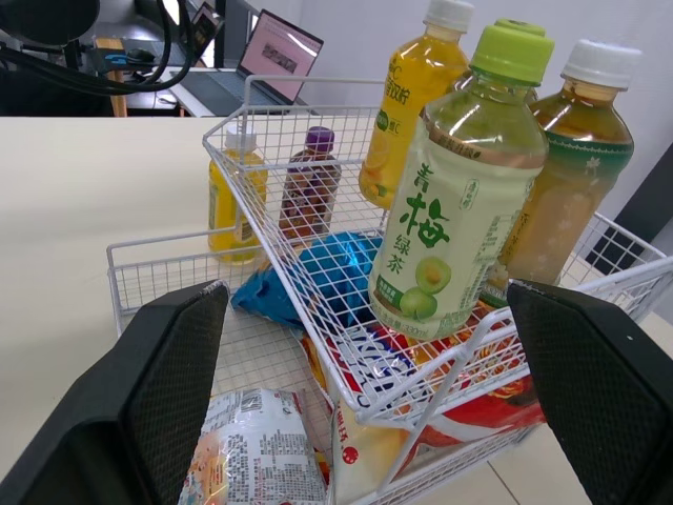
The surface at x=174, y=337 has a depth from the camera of 0.07 meters.
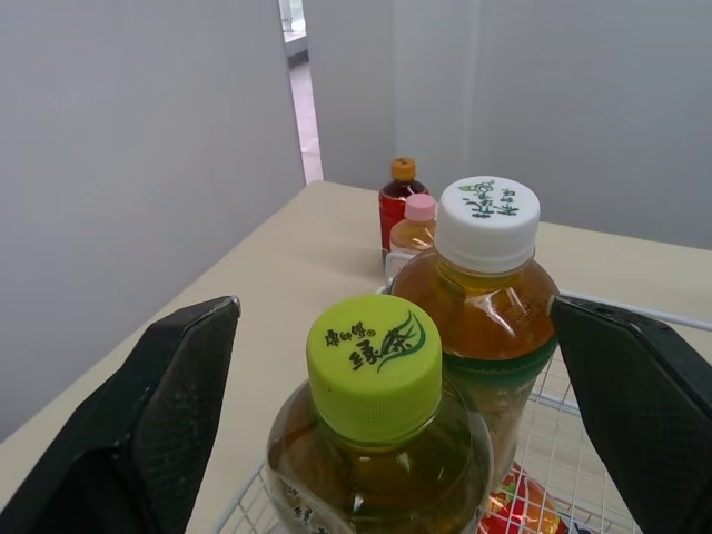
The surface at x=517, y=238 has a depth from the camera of 0.12 meters.
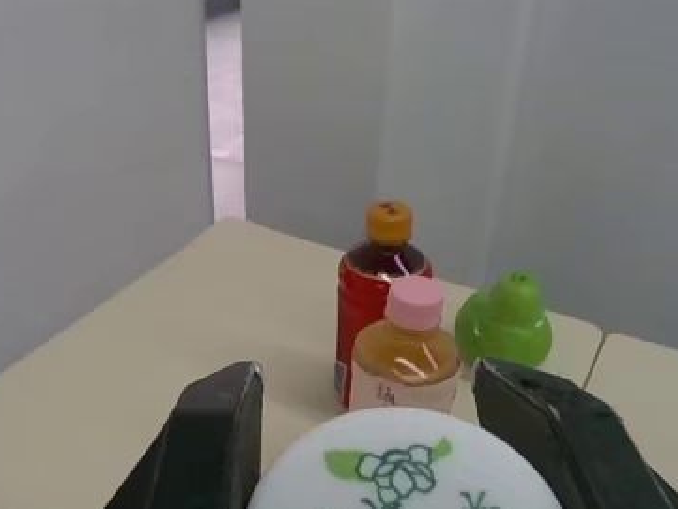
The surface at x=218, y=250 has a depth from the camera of 0.73 meters.
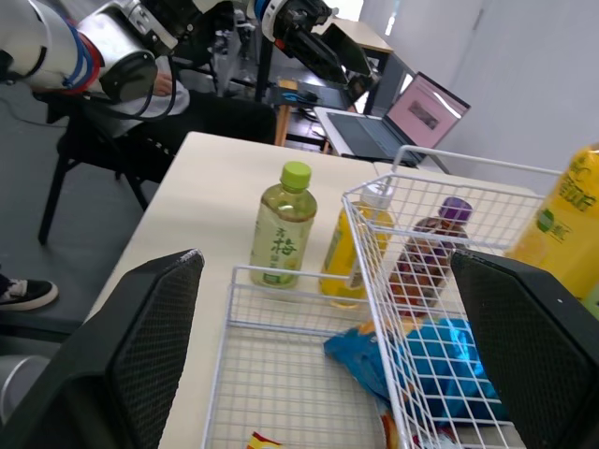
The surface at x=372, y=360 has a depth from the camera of 0.24 meters.
